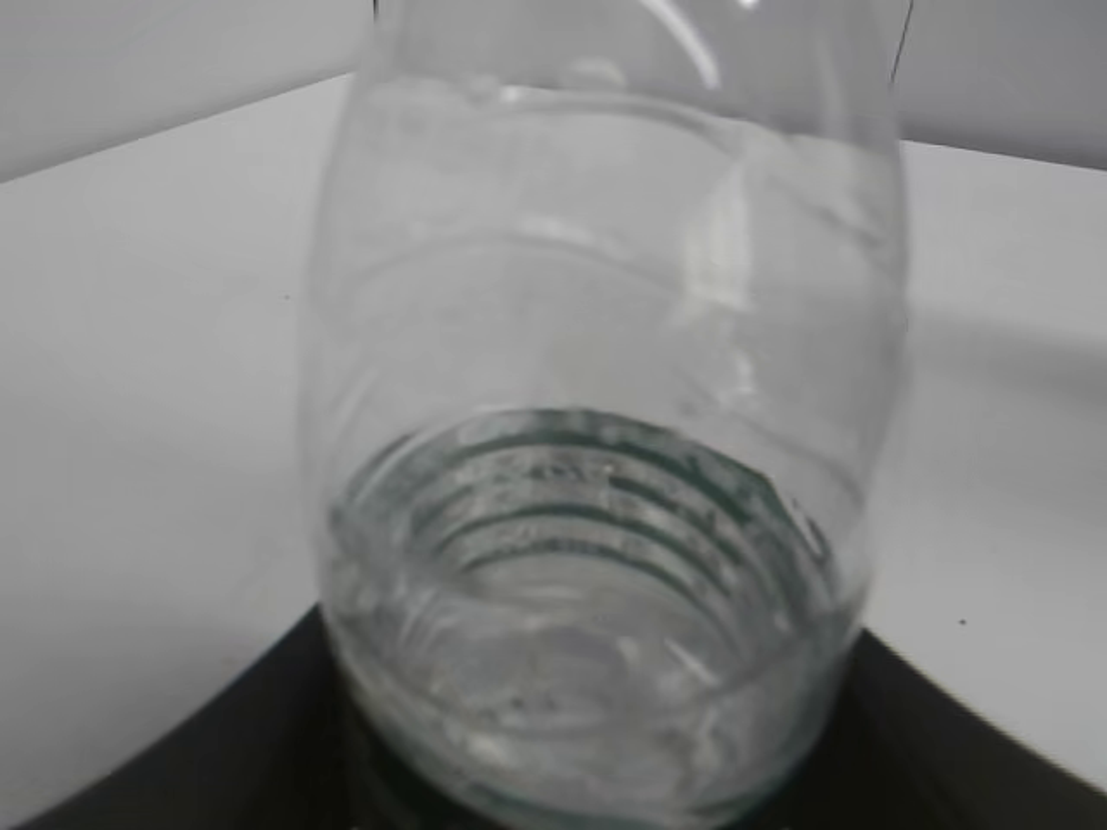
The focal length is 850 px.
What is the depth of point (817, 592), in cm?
20.0
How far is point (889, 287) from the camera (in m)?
0.341
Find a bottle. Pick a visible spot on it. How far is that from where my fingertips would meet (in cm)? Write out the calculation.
Where the fingertips would meet: pixel (572, 637), depth ≈ 12.0 cm
Bottle: pixel (606, 319), depth ≈ 30.7 cm
Ahead = object depth − fingertip depth = 30.7 − 12.0 = 18.7 cm
Right of the fingertips ≈ 1.6 cm
Down from the fingertips ≈ -6.0 cm
Total distance = √(ahead² + right² + down²) = √(18.7² + 1.6² + (-6.0)²) = 19.7 cm
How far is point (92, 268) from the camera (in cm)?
32.9
